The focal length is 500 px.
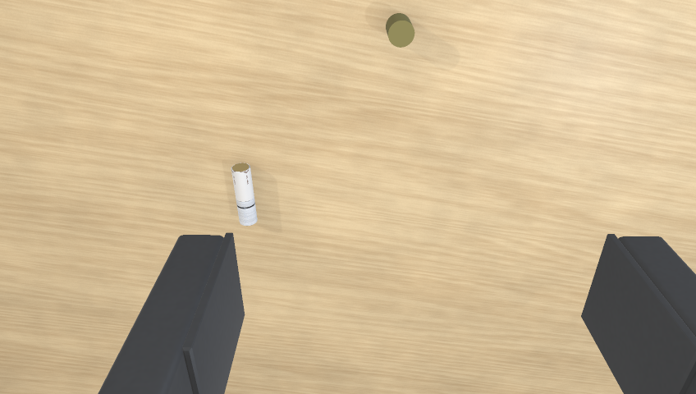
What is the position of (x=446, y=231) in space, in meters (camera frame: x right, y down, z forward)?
(0.083, 0.030, 0.422)

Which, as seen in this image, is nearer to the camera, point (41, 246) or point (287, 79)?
point (287, 79)

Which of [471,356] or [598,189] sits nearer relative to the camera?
[598,189]

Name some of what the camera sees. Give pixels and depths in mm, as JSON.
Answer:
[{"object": "battery", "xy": [244, 194], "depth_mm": 382}, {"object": "cap", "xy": [400, 29], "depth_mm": 312}]

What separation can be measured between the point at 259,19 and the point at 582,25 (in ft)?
0.699

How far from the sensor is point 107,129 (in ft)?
1.203

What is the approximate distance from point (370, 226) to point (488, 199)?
99mm

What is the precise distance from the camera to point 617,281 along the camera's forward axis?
2.74 inches

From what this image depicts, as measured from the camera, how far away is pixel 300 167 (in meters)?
0.387

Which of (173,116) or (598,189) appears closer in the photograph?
(173,116)

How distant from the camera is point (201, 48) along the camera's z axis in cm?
33.6

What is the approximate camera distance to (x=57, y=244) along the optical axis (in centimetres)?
42.3

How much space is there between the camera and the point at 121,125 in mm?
365

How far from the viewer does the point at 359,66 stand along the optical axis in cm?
34.4

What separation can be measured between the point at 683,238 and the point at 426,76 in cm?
27.5

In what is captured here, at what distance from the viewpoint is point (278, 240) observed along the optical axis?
424 millimetres

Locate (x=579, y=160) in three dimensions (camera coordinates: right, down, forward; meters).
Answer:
(0.179, -0.028, 0.386)

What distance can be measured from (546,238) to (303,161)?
218 mm
